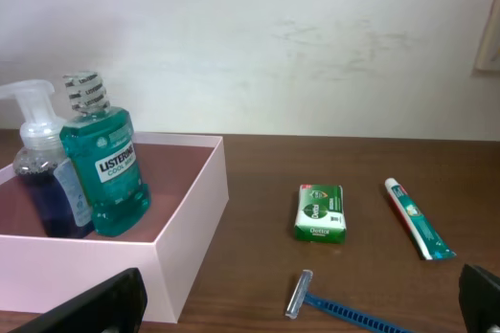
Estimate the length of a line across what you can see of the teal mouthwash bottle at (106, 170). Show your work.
Physical span: about 17.7 cm
Edges: (81, 72), (122, 233)
Apparent span = sqrt((122 - 81)^2 + (233 - 72)^2) = 166 px
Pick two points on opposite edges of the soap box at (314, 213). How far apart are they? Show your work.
Physical span: about 5.3 cm
Edges: (297, 213), (343, 213)
Apparent span = 343 - 297 = 46 px
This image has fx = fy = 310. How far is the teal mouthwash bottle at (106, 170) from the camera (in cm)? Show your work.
Distance from the camera = focal length * physical span / apparent span = 310 * 17.7 / 166 = 33.1 cm
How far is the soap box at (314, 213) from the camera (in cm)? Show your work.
Distance from the camera = focal length * physical span / apparent span = 310 * 5.3 / 46 = 35.7 cm
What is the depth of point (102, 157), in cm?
31.1
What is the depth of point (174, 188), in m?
0.423
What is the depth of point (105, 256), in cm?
22.0
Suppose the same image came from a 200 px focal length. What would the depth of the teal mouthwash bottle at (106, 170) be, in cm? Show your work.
Distance from the camera = focal length * physical span / apparent span = 200 * 17.7 / 166 = 21.3 cm
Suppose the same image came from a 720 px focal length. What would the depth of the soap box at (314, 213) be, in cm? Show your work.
Distance from the camera = focal length * physical span / apparent span = 720 * 5.3 / 46 = 83.0 cm
